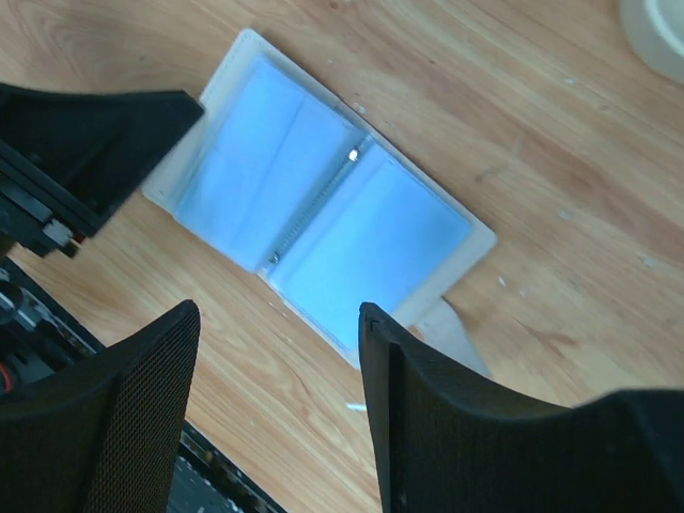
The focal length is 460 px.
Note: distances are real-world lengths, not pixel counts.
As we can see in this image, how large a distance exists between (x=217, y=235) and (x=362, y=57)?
0.409 feet

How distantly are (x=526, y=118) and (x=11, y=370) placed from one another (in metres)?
0.40

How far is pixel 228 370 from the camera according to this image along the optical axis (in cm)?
29.0

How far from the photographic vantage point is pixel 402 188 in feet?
0.75

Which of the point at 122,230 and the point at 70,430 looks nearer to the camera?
the point at 70,430

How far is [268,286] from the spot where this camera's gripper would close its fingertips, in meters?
0.12

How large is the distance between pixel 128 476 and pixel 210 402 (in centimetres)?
23.3

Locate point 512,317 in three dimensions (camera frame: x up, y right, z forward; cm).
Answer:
(-3.0, 8.2, 23.2)

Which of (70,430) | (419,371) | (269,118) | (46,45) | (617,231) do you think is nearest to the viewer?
(70,430)

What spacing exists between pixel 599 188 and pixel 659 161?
0.02m

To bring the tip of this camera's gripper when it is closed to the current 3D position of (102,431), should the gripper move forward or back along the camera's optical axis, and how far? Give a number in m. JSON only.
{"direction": "back", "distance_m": 0.077}

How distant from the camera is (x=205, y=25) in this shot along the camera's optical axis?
23.7 cm

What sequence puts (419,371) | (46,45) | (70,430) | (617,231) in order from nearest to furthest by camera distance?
(70,430), (419,371), (617,231), (46,45)

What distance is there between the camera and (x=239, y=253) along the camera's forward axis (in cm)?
26.3

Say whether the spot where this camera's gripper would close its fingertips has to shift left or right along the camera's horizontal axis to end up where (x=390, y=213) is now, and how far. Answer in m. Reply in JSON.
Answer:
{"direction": "right", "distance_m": 0.044}

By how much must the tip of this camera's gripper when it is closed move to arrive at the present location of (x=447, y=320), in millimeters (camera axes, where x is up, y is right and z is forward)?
(-14, 74, 94)

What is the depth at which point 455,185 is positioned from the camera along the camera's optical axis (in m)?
0.22

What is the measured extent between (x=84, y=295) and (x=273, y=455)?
0.17m

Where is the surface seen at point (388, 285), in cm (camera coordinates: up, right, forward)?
(-1.5, 2.3, 24.3)

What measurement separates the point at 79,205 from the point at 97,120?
0.142ft

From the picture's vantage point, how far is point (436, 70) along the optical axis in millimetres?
213

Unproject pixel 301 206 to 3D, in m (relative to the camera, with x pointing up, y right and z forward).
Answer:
(0.027, -0.022, 0.245)

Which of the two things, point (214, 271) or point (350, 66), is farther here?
point (214, 271)

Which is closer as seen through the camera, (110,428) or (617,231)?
(110,428)

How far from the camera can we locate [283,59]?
230 millimetres

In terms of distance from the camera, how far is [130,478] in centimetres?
8.4

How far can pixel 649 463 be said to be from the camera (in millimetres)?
34
